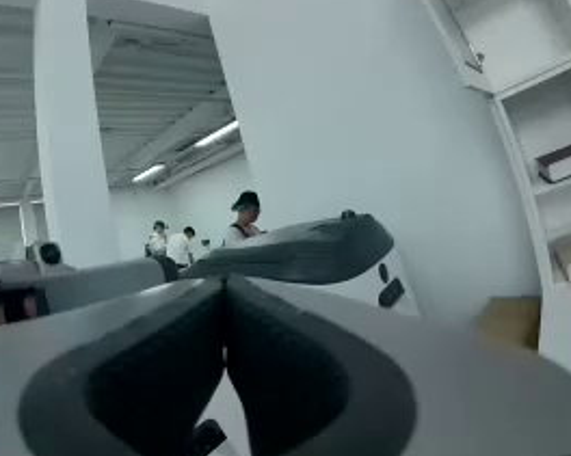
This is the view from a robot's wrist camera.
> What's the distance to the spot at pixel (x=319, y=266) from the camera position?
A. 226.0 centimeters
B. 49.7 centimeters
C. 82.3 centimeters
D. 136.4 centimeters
C.
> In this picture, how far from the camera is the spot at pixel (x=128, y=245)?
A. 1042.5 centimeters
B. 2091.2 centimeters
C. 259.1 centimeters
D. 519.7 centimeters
D.
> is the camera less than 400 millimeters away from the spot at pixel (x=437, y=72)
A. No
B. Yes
A.
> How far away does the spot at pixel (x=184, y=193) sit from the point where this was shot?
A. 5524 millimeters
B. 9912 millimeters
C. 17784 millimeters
A.
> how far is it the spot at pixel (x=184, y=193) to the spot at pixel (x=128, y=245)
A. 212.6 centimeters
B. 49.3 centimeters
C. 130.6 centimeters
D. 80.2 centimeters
C.
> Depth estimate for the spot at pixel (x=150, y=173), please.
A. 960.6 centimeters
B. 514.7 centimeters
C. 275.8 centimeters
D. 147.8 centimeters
B.
